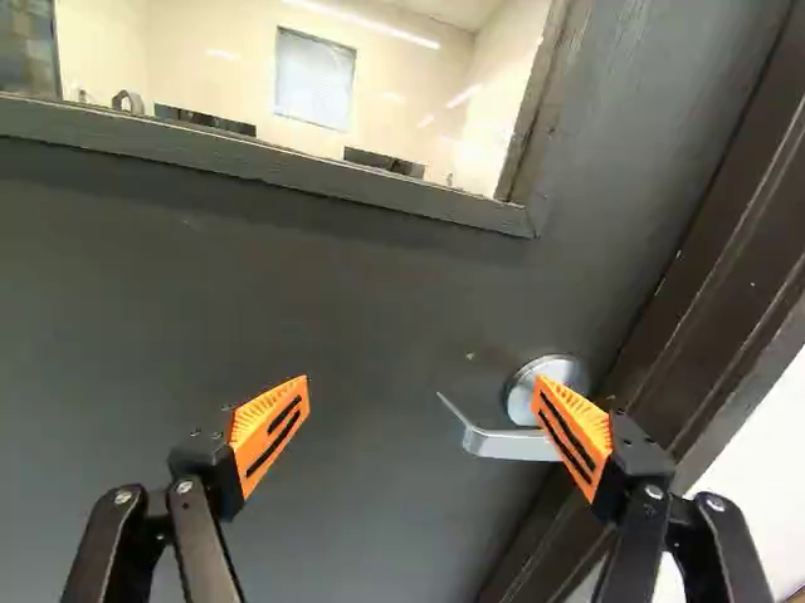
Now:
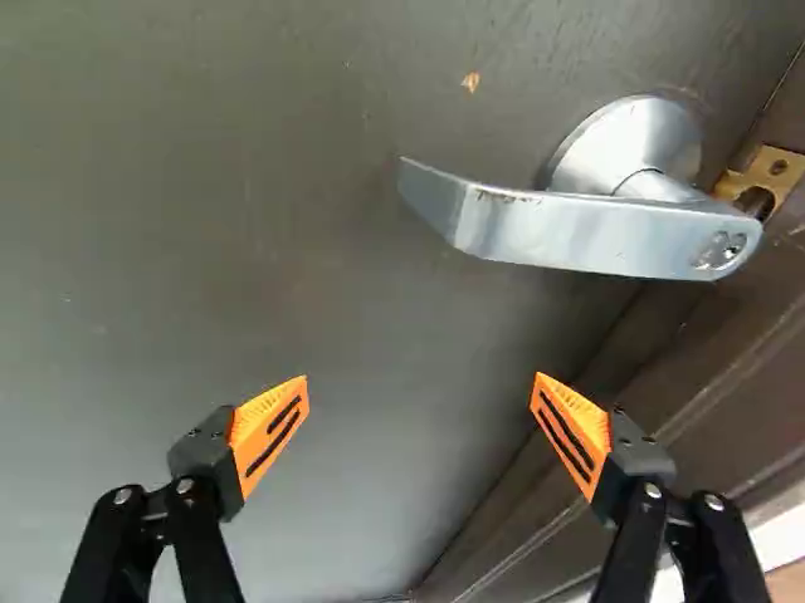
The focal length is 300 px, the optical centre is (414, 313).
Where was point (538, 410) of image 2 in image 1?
on the gripper
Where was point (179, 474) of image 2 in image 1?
on the gripper
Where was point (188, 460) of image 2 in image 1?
on the gripper
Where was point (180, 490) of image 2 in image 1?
on the gripper
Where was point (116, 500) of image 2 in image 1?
on the gripper
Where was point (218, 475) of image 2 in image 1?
on the gripper
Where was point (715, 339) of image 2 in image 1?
hidden
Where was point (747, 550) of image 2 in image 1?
on the gripper
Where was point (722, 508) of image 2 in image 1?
on the gripper
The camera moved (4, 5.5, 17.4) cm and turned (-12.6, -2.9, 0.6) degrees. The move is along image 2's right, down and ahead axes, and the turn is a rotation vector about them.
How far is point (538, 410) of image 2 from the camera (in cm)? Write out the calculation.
Same point in image 1: it moves with the camera, so can't triangulate
Depth: about 17.7 cm
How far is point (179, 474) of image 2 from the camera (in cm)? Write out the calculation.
Same point in image 1: it moves with the camera, so can't triangulate
Depth: about 10.2 cm
